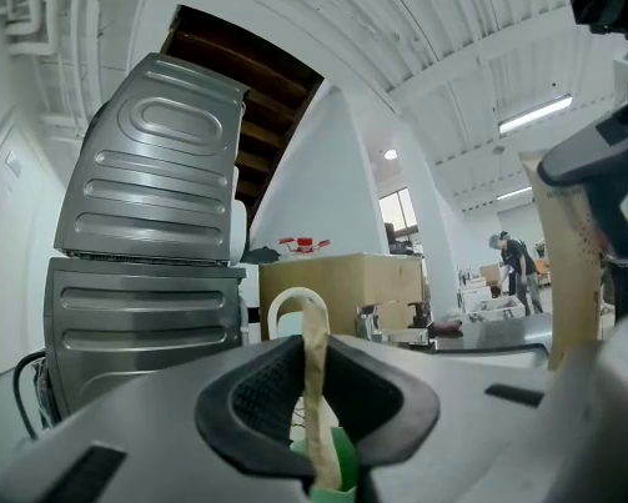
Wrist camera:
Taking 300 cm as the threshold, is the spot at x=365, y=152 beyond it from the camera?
no
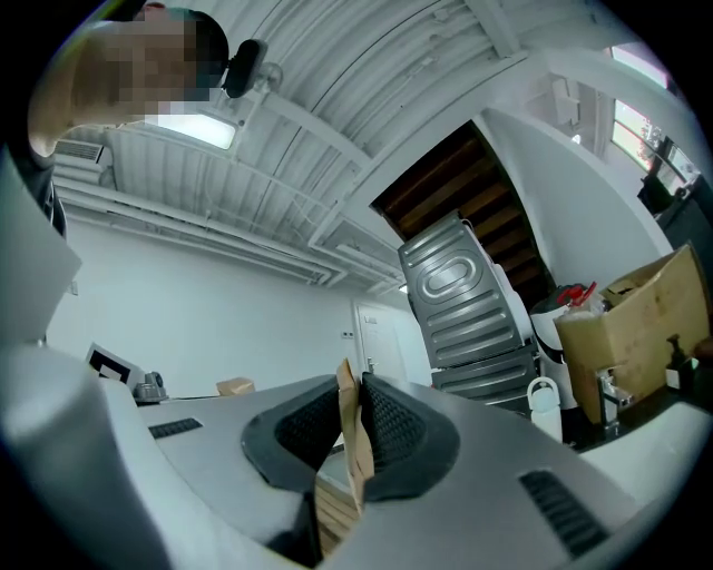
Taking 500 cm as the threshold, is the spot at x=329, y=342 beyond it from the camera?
no
